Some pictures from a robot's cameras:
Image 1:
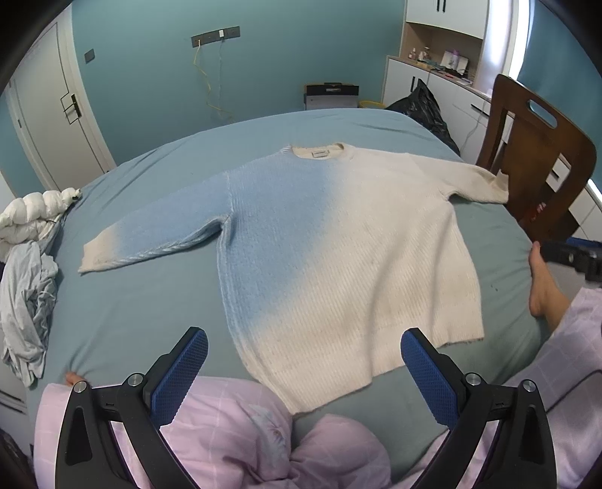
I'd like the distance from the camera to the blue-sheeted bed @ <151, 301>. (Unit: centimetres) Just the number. 40.9
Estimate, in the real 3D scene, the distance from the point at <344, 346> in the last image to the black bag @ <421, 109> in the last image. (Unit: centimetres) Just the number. 153.7
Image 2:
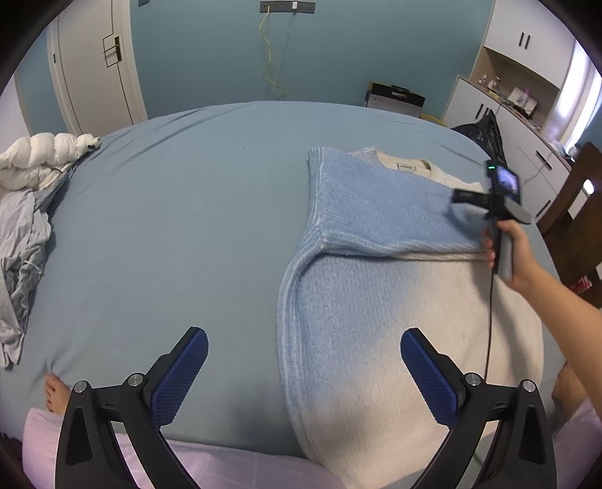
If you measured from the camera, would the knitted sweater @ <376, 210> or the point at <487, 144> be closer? knitted sweater @ <376, 210>
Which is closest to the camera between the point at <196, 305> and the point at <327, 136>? point at <196, 305>
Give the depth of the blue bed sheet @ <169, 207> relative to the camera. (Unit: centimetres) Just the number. 39.7
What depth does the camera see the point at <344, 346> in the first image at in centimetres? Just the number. 36.4
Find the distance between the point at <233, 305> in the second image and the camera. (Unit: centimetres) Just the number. 31.7
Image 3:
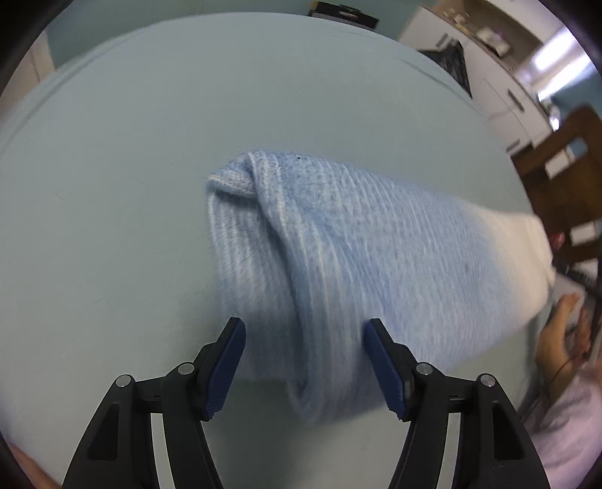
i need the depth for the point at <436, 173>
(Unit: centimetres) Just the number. 28.2
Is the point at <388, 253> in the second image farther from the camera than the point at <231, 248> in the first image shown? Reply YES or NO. NO
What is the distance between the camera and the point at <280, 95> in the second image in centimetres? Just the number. 139.3
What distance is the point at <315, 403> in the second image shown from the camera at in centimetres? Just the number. 25.1
